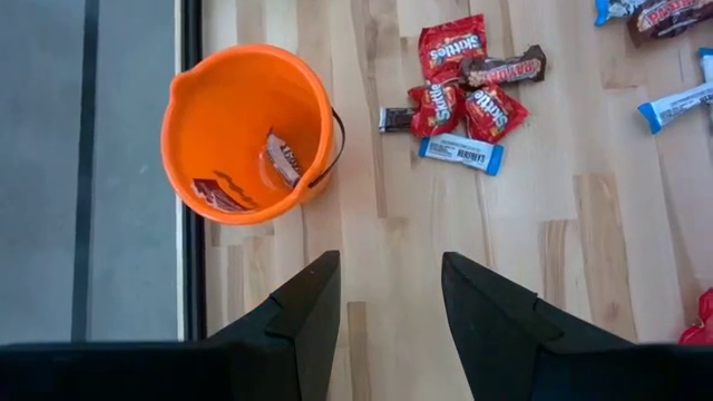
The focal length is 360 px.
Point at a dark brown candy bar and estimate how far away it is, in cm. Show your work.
Location: (394, 116)
Endpoints: (379, 120), (410, 120)
Size in the image = 410 - 379 = 31 px
Actual size ~ 3.7 cm
Depth = focal length * actual size / size in the image = 360 * 3.7 / 31 = 43.0 cm
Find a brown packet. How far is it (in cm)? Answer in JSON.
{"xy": [674, 18], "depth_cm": 37.1}
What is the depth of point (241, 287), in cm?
45.6
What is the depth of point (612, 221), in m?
0.385
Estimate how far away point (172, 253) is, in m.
1.412
